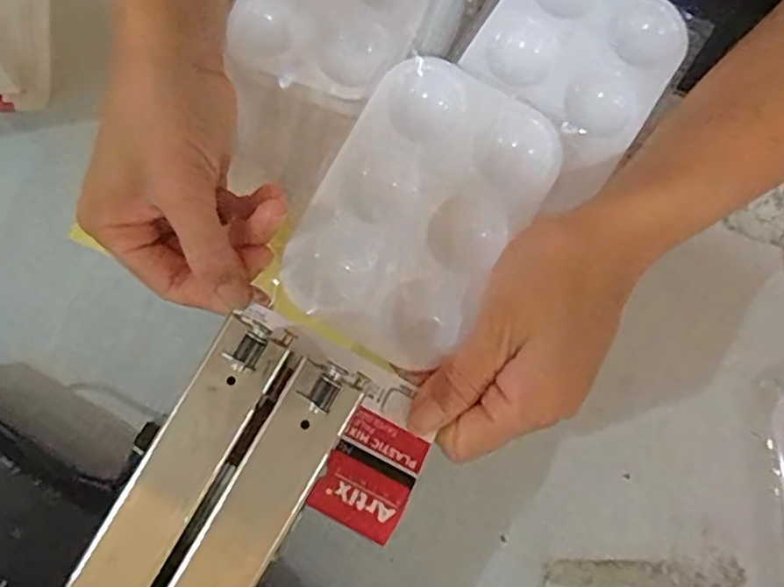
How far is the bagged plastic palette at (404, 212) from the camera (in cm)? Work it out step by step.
Opposite edges: (495, 88), (347, 339)
True size ≈ 12.3 cm
Apparent size = √((495 - 347)² + (339 - 88)²) = 291 px
Focal length ≈ 640 px
Distance = focal length · true size / apparent size = 640 · 12.3 / 291 = 27.1 cm
